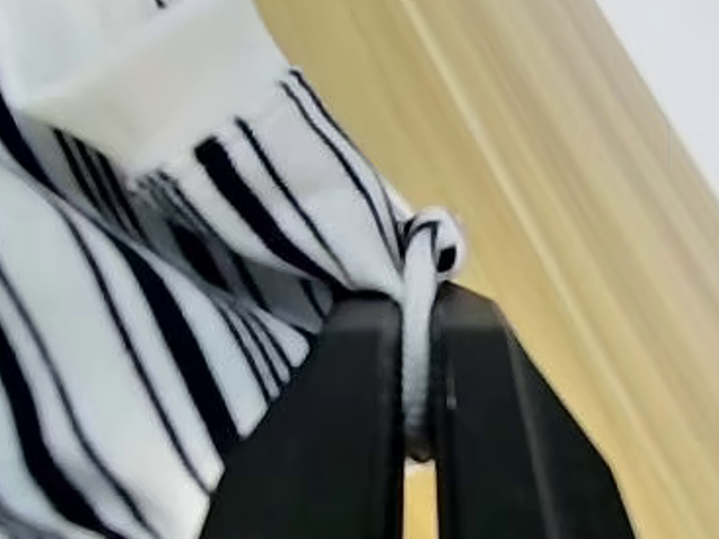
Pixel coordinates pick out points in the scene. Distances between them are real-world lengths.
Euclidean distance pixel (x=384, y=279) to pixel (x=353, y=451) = 32 millimetres.
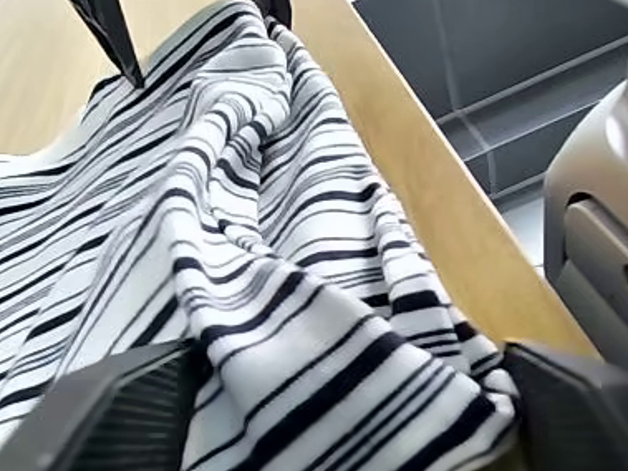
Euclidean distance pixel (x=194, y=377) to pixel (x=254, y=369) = 14 millimetres.
